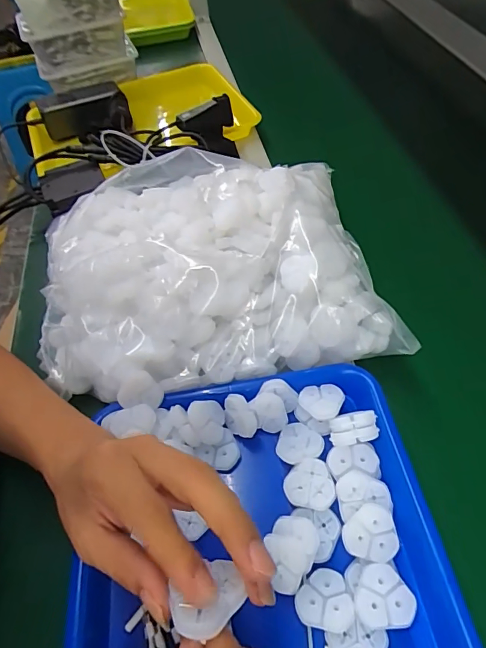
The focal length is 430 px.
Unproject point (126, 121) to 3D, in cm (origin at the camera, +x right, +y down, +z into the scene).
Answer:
(-17.9, -31.0, 65.3)

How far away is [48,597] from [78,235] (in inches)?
13.11

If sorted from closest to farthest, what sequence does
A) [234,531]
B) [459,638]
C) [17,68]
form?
[234,531] < [459,638] < [17,68]

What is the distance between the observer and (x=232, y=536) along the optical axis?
7.25 inches

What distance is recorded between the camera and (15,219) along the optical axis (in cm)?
168.0

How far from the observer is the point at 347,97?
1.183 metres

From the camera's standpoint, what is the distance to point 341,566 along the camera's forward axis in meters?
0.298

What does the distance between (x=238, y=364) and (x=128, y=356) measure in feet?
0.304

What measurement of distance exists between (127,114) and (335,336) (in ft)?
1.702

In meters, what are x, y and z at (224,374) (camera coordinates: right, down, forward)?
(-0.016, 0.044, 0.371)

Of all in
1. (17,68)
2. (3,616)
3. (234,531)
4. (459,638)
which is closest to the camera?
(234,531)

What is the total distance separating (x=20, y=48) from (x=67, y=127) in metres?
1.108

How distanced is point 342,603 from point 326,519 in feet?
0.174

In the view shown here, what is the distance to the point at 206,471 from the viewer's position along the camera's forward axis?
204 millimetres

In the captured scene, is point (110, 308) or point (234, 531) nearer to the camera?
point (234, 531)

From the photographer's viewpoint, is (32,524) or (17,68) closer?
(32,524)

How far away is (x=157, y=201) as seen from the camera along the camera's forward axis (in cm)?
44.5

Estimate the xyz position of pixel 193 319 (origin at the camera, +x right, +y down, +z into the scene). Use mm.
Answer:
(-43, -4, 370)

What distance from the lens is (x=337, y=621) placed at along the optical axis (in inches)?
10.59

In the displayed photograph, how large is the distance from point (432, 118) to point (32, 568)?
1.477 m

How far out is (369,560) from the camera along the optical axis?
290 millimetres

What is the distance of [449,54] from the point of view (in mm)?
1068

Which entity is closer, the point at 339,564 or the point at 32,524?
the point at 339,564
